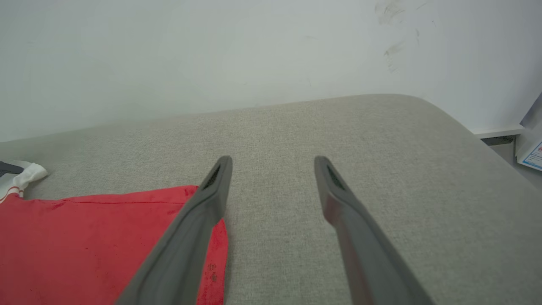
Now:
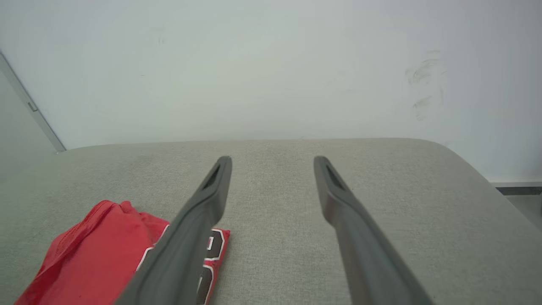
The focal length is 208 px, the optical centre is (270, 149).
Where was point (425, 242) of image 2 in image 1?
[418, 256]
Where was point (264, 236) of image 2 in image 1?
hidden
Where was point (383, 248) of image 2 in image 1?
on the gripper
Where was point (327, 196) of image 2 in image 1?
on the gripper
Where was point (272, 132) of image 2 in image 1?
[219, 102]
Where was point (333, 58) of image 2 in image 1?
out of view
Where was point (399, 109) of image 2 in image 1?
[368, 59]
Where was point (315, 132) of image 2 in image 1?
[271, 97]
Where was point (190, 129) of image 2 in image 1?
[113, 108]
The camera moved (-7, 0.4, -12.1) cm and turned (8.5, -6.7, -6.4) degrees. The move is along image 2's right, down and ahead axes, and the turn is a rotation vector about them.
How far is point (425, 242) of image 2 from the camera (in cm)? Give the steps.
Match in image 1: (418, 256)
Lens distortion: too large to triangulate
Depth: about 25.3 cm
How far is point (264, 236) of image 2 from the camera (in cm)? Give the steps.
Match in image 1: hidden, so can't triangulate
Depth: about 27.8 cm
